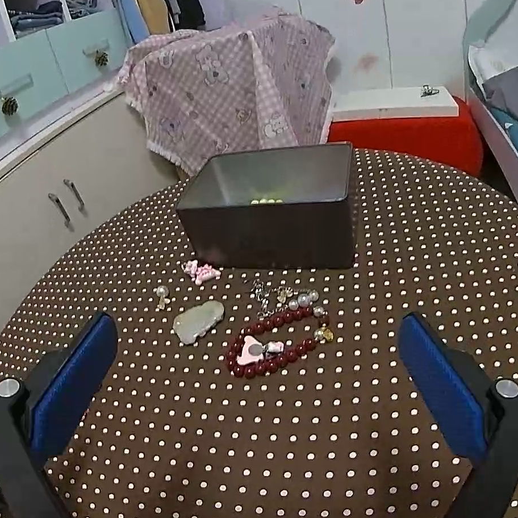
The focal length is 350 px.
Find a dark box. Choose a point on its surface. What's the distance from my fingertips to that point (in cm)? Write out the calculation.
Where the fingertips would meet: at (258, 315), depth ≈ 12.9 cm
Dark box: at (306, 230), depth ≈ 26.3 cm
Ahead = object depth − fingertip depth = 26.3 − 12.9 = 13.4 cm
Right of the fingertips ≈ 3.7 cm
Down from the fingertips ≈ -2.8 cm
Straight-line distance = √(ahead² + right² + down²) = √(13.4² + 3.7² + (-2.8)²) = 14.2 cm
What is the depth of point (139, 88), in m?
1.075
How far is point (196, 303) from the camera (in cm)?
28.6
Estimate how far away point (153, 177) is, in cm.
122.3
